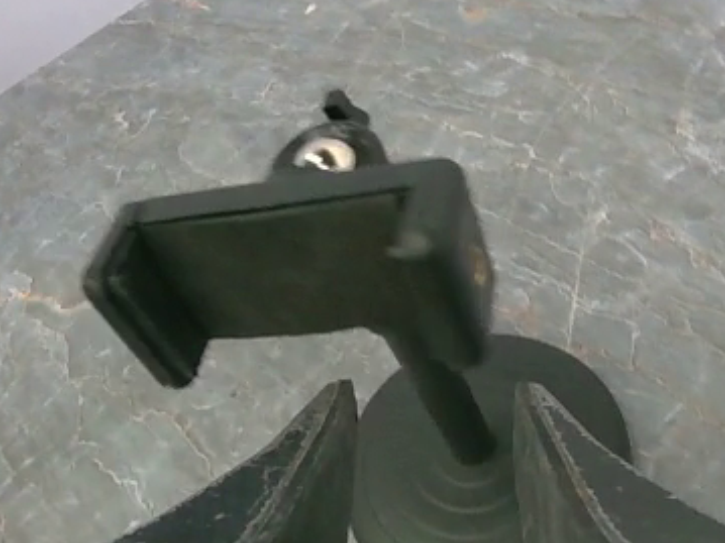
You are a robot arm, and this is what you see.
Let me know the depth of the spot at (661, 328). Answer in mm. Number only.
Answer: 316
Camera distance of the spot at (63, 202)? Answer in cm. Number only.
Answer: 51.7
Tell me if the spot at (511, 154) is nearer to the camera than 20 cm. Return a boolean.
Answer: false
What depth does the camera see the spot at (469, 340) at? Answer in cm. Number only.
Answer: 14.6
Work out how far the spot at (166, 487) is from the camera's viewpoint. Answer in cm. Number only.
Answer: 35.6
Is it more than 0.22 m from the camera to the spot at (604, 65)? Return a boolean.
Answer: true
